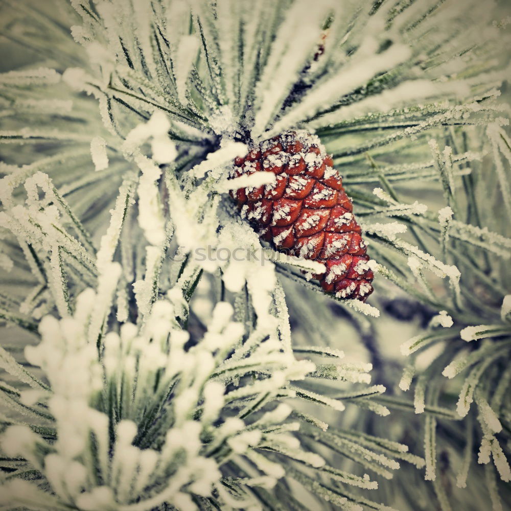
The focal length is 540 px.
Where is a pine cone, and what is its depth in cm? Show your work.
Position in the image: (306, 210)
Edges: (261, 143), (364, 299)
Size in pixels = √((364 − 261)² + (299 − 143)²) = 187 px
Actual size ≈ 5.2 cm
Distance from the camera = focal length × actual size / size in pixels = 540 × 5.2 / 187 = 15.0 cm
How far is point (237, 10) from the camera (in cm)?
12.9
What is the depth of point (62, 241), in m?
0.14
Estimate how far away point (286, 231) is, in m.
0.15
